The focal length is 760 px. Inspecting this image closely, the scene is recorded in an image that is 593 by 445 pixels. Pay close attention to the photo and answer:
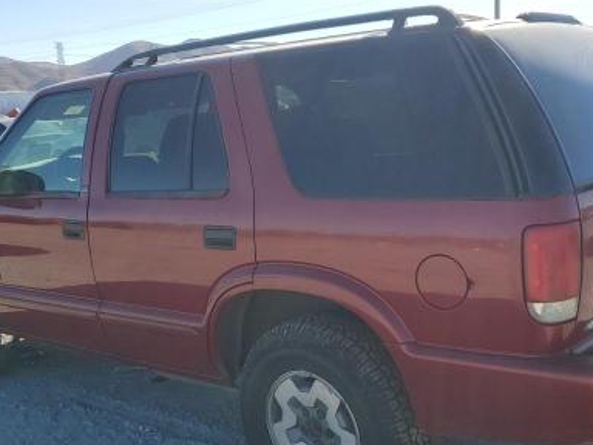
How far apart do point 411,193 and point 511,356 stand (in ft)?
2.12

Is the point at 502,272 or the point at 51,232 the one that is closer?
the point at 502,272

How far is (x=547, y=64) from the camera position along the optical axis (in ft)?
9.11

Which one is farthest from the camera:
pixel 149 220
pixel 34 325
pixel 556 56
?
pixel 34 325

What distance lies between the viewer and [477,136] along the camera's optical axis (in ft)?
8.31

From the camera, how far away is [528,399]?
2472 mm

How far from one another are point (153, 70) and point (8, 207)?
1.28 meters

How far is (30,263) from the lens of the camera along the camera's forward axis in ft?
13.7

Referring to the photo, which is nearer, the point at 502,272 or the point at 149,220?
the point at 502,272

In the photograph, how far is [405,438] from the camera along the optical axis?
2753 millimetres

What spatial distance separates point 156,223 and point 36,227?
0.99 meters

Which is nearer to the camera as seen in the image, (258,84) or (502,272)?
(502,272)

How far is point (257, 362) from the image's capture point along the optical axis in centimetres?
310

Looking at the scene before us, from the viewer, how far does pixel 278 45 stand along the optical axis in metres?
3.31

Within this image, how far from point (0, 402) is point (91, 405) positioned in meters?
0.63

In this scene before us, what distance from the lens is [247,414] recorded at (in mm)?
3180

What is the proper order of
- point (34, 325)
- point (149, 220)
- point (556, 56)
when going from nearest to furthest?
point (556, 56) < point (149, 220) < point (34, 325)

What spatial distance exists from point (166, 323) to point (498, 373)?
5.33 feet

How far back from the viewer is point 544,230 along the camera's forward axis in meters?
2.37

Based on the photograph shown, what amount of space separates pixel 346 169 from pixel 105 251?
4.75ft

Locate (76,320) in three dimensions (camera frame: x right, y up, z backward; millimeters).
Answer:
(-1161, -518, -3988)

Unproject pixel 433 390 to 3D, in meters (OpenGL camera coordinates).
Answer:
(0.49, -0.60, -2.66)

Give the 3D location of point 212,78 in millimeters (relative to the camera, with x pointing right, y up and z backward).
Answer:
(-362, 619, -3319)
